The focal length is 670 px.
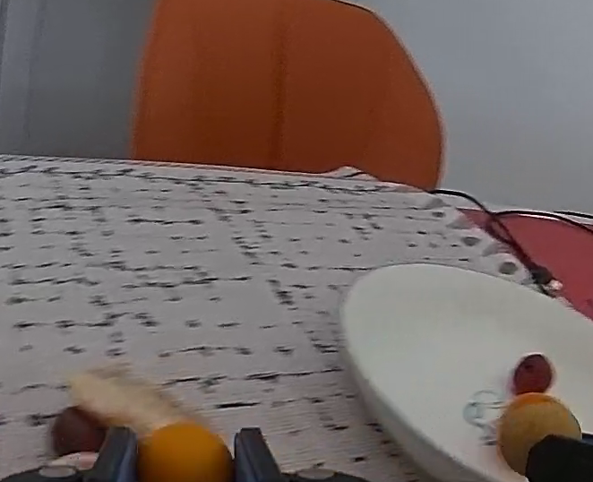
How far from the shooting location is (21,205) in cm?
42.7

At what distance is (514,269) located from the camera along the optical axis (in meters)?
0.536

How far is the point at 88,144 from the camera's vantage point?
1745 millimetres

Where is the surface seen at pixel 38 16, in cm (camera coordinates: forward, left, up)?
(153.5, 63.3, 58.2)

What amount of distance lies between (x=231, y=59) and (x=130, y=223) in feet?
1.429

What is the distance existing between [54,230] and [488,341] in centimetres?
27.7

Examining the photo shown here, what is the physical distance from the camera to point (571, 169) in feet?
3.597

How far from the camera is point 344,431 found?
30.3 cm

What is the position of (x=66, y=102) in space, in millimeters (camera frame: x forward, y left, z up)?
(1667, 598, 375)

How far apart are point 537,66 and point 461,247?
74.9 centimetres

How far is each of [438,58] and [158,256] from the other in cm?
113.7

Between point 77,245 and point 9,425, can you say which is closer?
point 9,425

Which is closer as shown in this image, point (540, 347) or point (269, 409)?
point (269, 409)

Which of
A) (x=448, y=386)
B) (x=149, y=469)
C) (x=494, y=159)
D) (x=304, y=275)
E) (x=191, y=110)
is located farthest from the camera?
(x=494, y=159)

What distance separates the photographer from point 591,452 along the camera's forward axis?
0.167 meters

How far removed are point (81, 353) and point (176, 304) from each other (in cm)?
7.2

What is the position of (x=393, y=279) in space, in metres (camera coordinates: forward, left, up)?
(0.383, -0.056, -0.021)

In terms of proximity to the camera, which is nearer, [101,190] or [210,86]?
[101,190]

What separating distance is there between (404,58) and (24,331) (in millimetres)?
791

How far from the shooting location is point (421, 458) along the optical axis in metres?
0.264

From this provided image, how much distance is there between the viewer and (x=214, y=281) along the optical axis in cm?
39.0

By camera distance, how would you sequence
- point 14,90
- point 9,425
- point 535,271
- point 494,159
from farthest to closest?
point 14,90, point 494,159, point 535,271, point 9,425

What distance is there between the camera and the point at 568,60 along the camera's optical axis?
1090 mm
